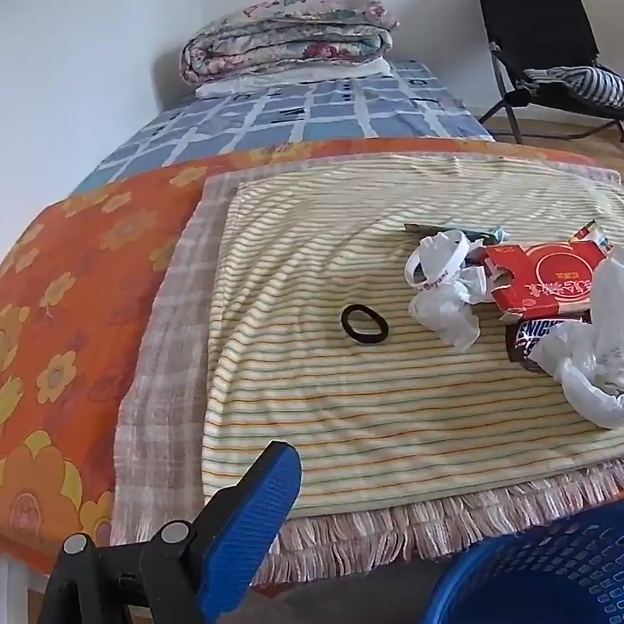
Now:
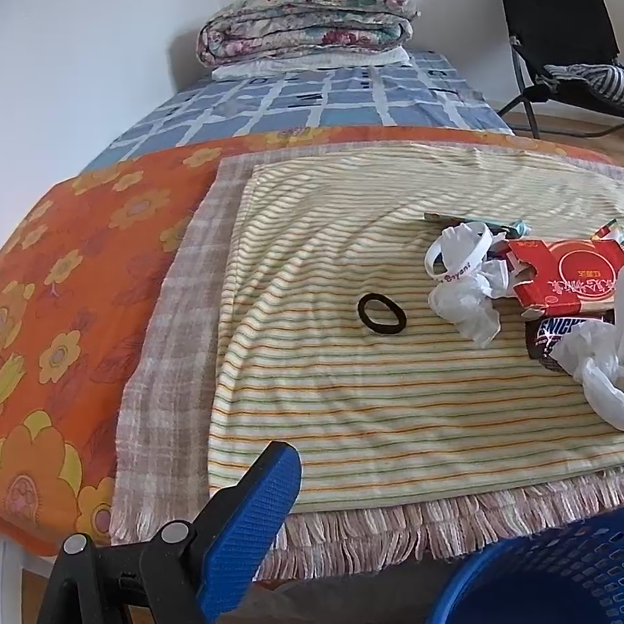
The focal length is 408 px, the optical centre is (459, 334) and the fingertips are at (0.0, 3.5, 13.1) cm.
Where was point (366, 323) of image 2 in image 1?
[349, 334]
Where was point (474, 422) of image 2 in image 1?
[457, 425]
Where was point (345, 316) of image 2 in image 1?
[329, 328]
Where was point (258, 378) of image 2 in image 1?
[248, 390]
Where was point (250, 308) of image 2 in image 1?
[238, 323]
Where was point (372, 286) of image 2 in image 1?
[355, 298]
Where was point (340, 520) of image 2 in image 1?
[330, 524]
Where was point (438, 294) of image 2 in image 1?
[418, 303]
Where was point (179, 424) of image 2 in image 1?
[174, 437]
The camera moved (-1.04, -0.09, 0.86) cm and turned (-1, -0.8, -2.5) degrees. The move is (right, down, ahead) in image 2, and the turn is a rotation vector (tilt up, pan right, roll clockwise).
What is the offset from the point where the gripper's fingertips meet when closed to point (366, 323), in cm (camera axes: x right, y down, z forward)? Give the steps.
In image 1: (349, 334)
Lens distortion: small
Without the rotation = (349, 334) rotated by (1, 0.8, 2.5) degrees = (355, 322)
Shift in x = 355 - 366 = -11 px
Pixels from centre = 355 - 459 = -104 px
Depth = (focal length × move right - pixels from centre × move ahead) / shift = (408 × (-1.04) - (-104) × 0.86) / (-11) = (-424.32 - (-89.44)) / (-11) = -334.88 / (-11) = 30.4 cm
Right of the camera = (x - centre x) × depth / focal length = (366 - 459) × 30.4 / 408 = -6.9 cm
Down from the camera = (y - centre y) × depth / focal length = (323 - 334) × 30.4 / 408 = -0.8 cm
Offset = (right, down, depth) - fingertips = (-6.9, -0.8, 30.4) - (0.0, 3.5, 13.1) = (-6.9, -4.3, 17.3) cm
Between the fingers? no
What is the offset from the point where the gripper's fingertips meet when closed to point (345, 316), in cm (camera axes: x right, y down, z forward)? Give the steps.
In image 1: (329, 328)
Lens distortion: small
Without the rotation = (329, 328) rotated by (1, 0.8, 2.5) degrees = (336, 315)
Shift in x = 336 - 345 = -9 px, too small to triangulate
Estimated depth ≈ 31.6 cm
Right of the camera ≈ -9.0 cm
Down from the camera ≈ -1.4 cm
Offset = (right, down, depth) - fingertips = (-9.0, -1.4, 31.6) - (0.0, 3.5, 13.1) = (-9.0, -4.9, 18.5) cm
Between the fingers? no
